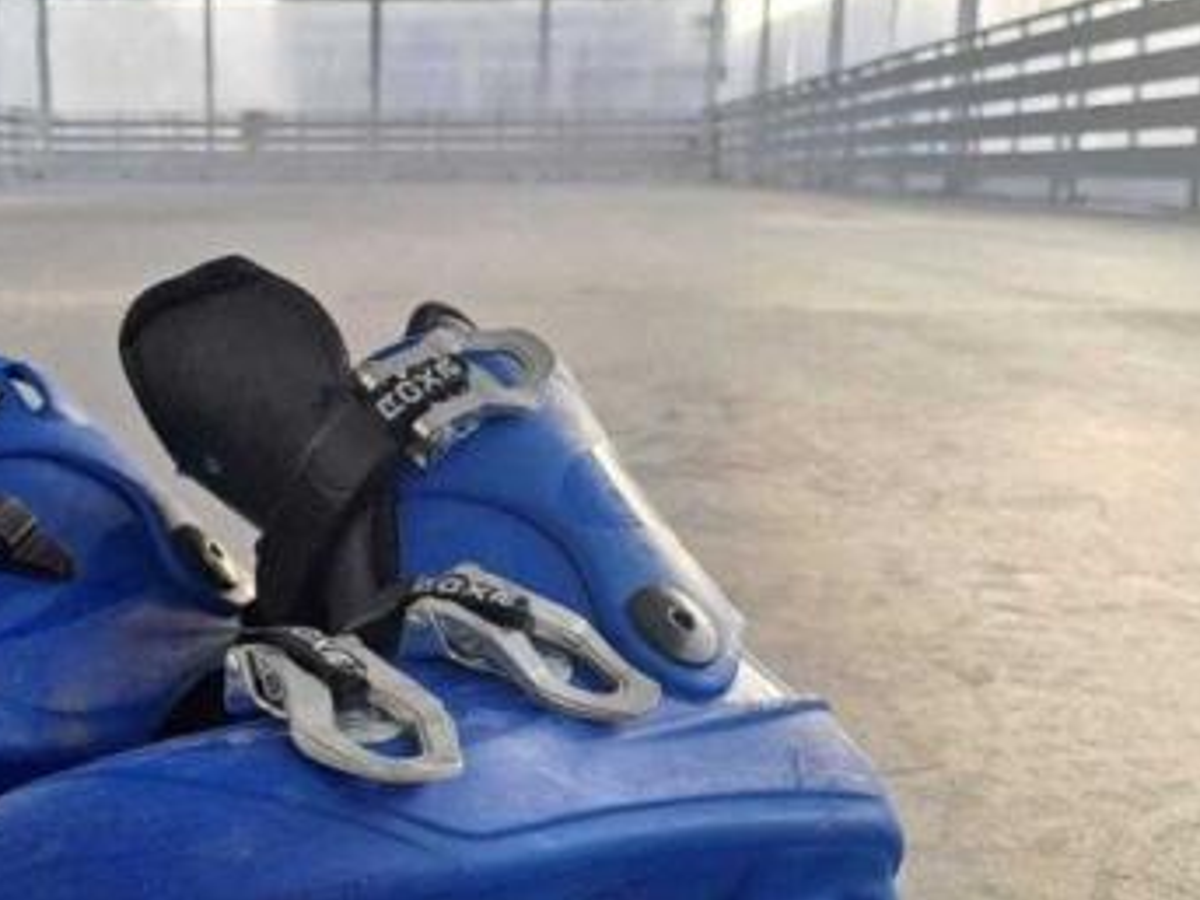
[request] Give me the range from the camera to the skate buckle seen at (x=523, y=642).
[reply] The skate buckle seen at (x=523, y=642) sits 52.2cm from the camera.
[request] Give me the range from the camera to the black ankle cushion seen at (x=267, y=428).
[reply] The black ankle cushion seen at (x=267, y=428) sits 56.1cm from the camera.
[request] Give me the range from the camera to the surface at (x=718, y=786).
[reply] The surface at (x=718, y=786) sits 51.1cm from the camera.
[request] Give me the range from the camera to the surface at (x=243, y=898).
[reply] The surface at (x=243, y=898) sits 49.4cm from the camera.
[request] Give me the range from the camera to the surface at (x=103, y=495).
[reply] The surface at (x=103, y=495) sits 56.5cm from the camera.
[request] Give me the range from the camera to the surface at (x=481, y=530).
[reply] The surface at (x=481, y=530) sits 54.9cm from the camera.
